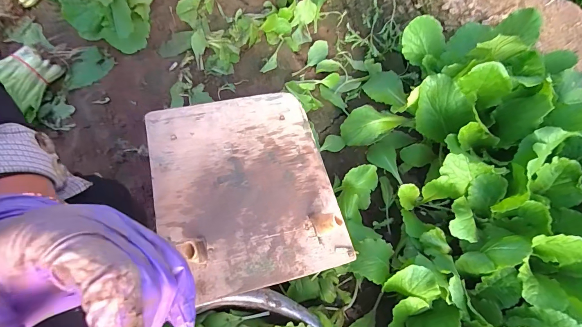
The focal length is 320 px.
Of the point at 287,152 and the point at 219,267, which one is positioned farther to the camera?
the point at 287,152

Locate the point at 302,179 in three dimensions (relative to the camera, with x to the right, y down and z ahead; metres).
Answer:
(0.018, 0.026, 0.522)

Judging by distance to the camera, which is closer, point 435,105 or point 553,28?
point 435,105

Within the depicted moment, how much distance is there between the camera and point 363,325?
59.4 cm

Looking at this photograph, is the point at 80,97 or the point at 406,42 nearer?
the point at 406,42

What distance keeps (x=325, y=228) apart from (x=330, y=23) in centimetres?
61.8

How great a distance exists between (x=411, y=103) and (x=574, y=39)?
0.436m

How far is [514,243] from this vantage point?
1.685ft

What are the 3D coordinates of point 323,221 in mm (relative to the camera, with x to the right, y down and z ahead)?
(46, 83, 458)

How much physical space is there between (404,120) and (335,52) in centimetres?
27.4

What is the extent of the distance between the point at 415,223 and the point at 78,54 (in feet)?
2.895

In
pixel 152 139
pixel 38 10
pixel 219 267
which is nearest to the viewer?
pixel 219 267

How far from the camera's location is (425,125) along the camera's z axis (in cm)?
64.7

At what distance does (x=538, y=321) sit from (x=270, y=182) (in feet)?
1.522

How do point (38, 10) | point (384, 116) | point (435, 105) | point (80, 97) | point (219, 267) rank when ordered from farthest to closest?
point (38, 10)
point (80, 97)
point (384, 116)
point (435, 105)
point (219, 267)

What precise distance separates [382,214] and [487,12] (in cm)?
52.9

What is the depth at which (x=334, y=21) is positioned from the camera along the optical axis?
0.861 metres

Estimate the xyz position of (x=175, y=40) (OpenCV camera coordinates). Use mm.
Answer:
(-307, -328, 861)

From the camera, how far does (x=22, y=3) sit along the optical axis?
881 mm

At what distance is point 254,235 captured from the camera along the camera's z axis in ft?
1.564

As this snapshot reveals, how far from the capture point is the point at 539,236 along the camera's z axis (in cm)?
49.5

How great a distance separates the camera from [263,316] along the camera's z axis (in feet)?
1.717

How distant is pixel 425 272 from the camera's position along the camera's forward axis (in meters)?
0.457
